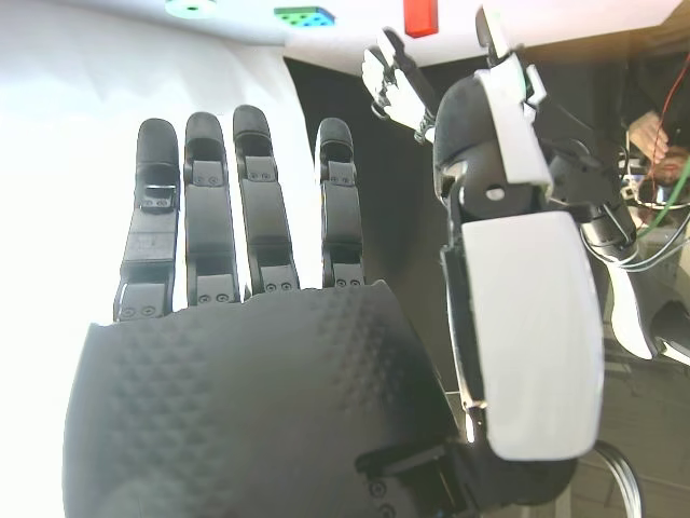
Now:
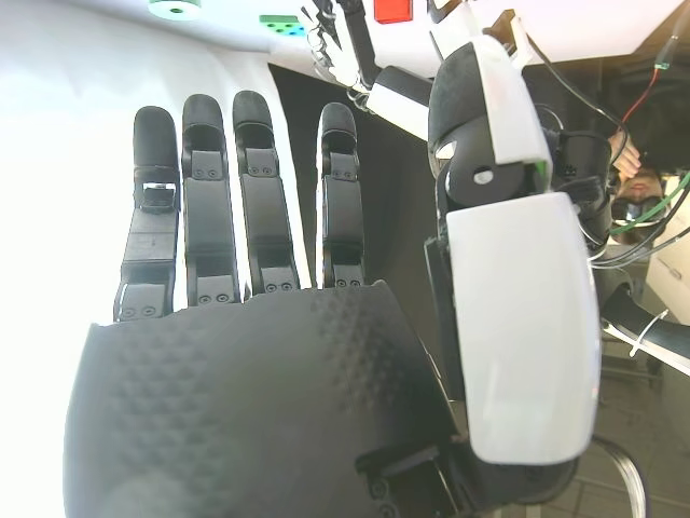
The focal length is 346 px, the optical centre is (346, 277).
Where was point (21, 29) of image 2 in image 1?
[44, 36]
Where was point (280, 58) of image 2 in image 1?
[296, 51]
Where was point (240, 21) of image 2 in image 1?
[256, 15]
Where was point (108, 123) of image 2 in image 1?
[130, 124]
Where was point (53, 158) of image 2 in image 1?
[80, 160]
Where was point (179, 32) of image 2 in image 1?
[195, 30]
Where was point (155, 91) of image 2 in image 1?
[171, 89]
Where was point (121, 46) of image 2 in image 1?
[140, 47]
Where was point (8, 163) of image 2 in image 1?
[37, 167]
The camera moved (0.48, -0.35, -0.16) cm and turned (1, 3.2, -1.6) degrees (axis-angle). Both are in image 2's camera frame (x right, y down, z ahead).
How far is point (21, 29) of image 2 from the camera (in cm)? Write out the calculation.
Match in image 1: (44, 36)
Lens distortion: too large to triangulate
Depth by eye ≈ 33.9 cm
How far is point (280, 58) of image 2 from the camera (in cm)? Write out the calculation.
Match in image 1: (296, 51)
Lens distortion: small
Without the rotation = (296, 51) rotated by (-1, -3.2, 1.6) degrees = (283, 56)
Parallax in x = 283 - 280 = 3 px, too small to triangulate
Depth by eye ≈ 61.7 cm
